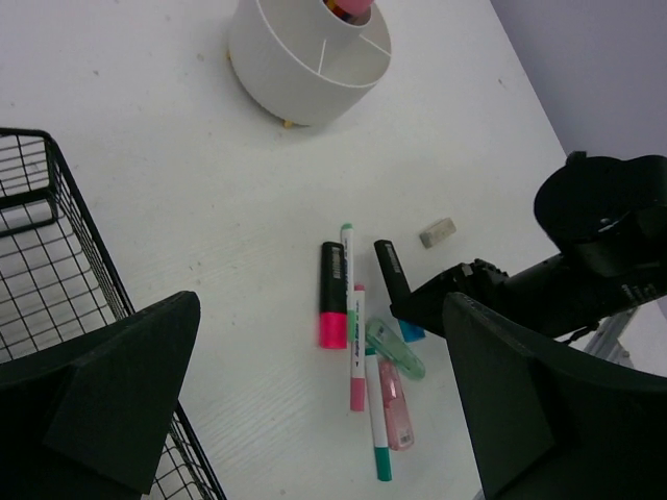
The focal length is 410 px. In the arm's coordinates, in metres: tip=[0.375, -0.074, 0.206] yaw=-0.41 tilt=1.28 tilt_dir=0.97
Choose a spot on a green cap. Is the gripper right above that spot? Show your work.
Green cap: pixel (383, 463)
Spot straight below the gripper: (188, 354)
Gap right in the image ≈ 0.185 m
Gap up in the image ≈ -0.091 m
Image right, in the arm's axes = (cos(yaw), sin(yaw)) = (cos(-0.41), sin(-0.41)) = (0.917, -0.399)
Image up, in the arm's axes = (-sin(yaw), cos(yaw)) = (0.399, 0.917)
Move = gap right × image right + gap up × image up = 0.185 × (0.917, -0.399) + (-0.091) × (0.399, 0.917) = (0.133, -0.157) m
Goal = tip + move = (0.375, -0.074) + (0.133, -0.157) = (0.508, -0.231) m
Length of the move = √(0.133² + (-0.157)²) = 0.206 m
Lined up (within 0.02 m)? 0.206 ≥ 0.02, so no
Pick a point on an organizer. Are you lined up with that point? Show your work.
Organizer: pixel (60, 286)
Spot straight below the gripper: (188, 354)
Gap right in the image ≈ -0.093 m
Gap up in the image ≈ 0.041 m
Image right, in the arm's axes = (cos(yaw), sin(yaw)) = (cos(-0.41), sin(-0.41)) = (0.917, -0.399)
Image up, in the arm's axes = (-sin(yaw), cos(yaw)) = (0.399, 0.917)
Move = gap right × image right + gap up × image up = -0.093 × (0.917, -0.399) + 0.041 × (0.399, 0.917) = (-0.069, 0.075) m
Goal = tip + move = (0.375, -0.074) + (-0.069, 0.075) = (0.306, 0.001) m
Length of the move = √((-0.069)² + 0.075²) = 0.102 m
Lined up (within 0.02 m)? 0.102 ≥ 0.02, so no
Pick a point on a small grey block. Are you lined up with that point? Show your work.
Small grey block: pixel (443, 228)
Spot straight below the gripper: (188, 354)
Gap right in the image ≈ 0.285 m
Gap up in the image ≈ 0.165 m
Image right, in the arm's axes = (cos(yaw), sin(yaw)) = (cos(-0.41), sin(-0.41)) = (0.917, -0.399)
Image up, in the arm's axes = (-sin(yaw), cos(yaw)) = (0.399, 0.917)
Move = gap right × image right + gap up × image up = 0.285 × (0.917, -0.399) + 0.165 × (0.399, 0.917) = (0.327, 0.038) m
Goal = tip + move = (0.375, -0.074) + (0.327, 0.038) = (0.702, -0.036) m
Length of the move = √(0.327² + 0.038²) = 0.329 m
Lined up (within 0.02 m)? 0.329 ≥ 0.02, so no
